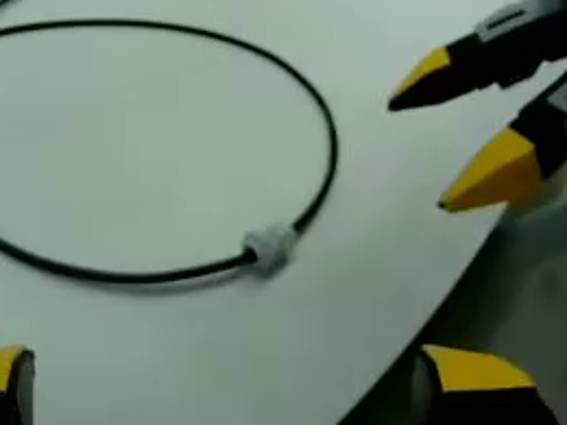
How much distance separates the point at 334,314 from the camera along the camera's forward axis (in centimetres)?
26.4

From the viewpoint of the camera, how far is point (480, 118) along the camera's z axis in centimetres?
46.5

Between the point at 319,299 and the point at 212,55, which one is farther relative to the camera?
the point at 212,55

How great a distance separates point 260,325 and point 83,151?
14.7cm

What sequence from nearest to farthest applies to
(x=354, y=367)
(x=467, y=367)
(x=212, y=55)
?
(x=467, y=367) → (x=354, y=367) → (x=212, y=55)

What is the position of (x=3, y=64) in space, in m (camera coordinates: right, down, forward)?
(-0.198, -0.102, 0.273)

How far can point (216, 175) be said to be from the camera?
0.29m

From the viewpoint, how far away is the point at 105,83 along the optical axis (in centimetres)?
29.9

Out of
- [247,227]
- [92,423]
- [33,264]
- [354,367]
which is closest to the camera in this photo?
[92,423]

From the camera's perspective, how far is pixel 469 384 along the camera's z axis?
0.09 metres

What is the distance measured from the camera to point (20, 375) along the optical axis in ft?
0.27

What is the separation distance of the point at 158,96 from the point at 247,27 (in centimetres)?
14.1

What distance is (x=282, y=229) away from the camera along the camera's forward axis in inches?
10.86

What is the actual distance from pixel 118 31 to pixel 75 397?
28.2cm

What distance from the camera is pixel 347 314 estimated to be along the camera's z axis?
10.52 inches

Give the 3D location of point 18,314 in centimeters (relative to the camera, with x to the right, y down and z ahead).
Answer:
(-12.5, 5.4, 19.4)

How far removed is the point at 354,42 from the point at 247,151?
0.22 m

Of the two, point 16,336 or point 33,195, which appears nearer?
point 16,336

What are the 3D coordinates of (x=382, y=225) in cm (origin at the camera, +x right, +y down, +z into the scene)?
(6.9, 1.0, 31.8)

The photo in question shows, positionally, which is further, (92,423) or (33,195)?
(33,195)

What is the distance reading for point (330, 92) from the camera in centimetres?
38.7

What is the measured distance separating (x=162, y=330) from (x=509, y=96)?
1.664 ft

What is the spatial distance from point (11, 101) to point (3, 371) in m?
0.24
